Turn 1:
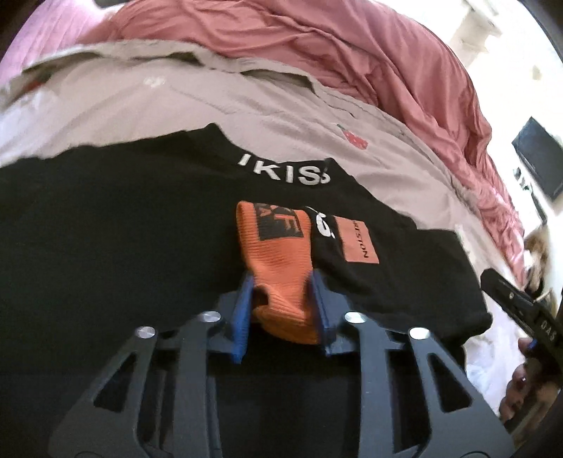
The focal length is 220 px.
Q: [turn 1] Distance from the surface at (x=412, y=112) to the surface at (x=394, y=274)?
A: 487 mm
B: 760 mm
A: A
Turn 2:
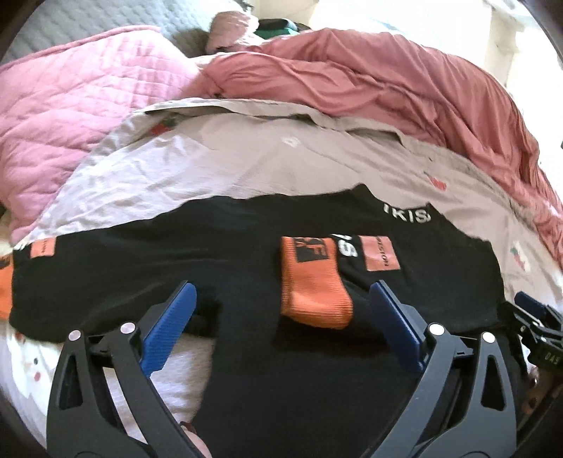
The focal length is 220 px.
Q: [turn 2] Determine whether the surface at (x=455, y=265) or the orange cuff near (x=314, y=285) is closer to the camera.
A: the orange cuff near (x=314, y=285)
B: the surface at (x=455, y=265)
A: A
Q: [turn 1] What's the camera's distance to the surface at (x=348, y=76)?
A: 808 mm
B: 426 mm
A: B
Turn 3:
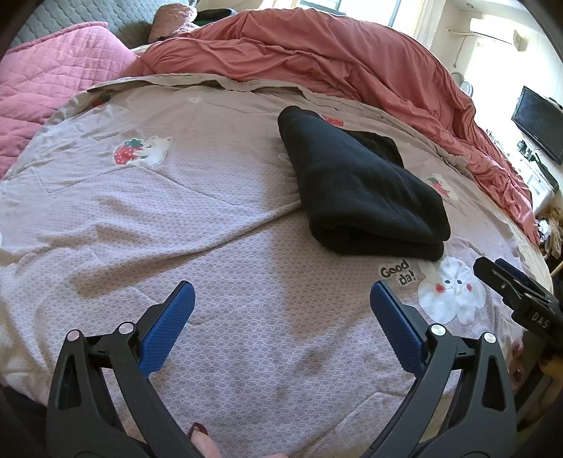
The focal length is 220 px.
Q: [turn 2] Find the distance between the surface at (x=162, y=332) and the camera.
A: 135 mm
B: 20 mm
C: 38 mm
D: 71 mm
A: D
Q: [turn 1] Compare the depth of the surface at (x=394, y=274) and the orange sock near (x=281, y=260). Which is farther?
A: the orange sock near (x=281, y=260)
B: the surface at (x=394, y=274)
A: B
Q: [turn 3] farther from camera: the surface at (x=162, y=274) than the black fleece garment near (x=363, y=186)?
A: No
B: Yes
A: A
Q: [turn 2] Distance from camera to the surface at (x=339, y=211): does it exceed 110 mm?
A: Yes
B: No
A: A
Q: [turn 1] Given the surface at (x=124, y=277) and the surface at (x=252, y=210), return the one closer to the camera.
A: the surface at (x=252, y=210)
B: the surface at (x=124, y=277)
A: B
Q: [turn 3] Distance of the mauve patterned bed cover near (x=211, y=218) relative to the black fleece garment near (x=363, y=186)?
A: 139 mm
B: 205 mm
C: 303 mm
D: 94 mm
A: A
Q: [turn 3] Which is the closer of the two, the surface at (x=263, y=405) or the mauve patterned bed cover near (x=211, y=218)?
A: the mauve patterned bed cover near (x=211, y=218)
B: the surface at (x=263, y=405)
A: B
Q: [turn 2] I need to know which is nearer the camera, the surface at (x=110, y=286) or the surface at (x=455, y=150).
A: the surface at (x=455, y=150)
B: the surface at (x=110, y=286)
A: B
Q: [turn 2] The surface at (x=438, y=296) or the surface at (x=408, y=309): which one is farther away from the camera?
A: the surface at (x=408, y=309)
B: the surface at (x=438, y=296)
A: B
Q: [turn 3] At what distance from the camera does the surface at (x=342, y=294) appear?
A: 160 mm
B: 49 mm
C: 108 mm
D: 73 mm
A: A
